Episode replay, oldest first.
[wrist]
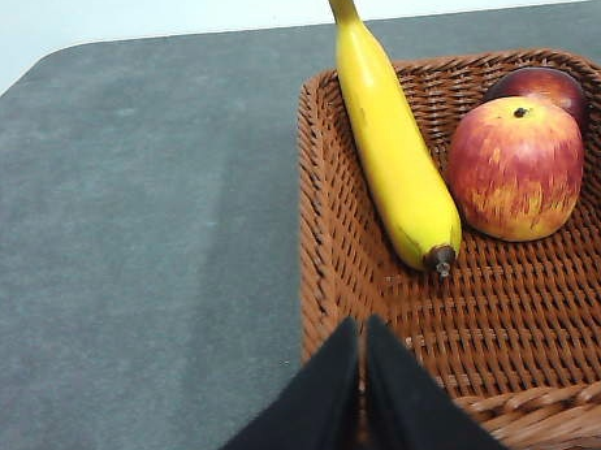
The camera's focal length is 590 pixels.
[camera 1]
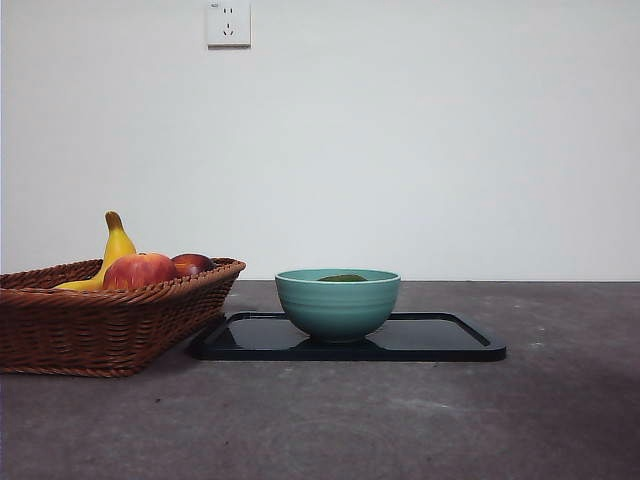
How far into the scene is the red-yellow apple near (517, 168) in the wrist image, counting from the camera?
289 millimetres
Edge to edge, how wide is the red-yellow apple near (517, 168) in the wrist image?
69 millimetres
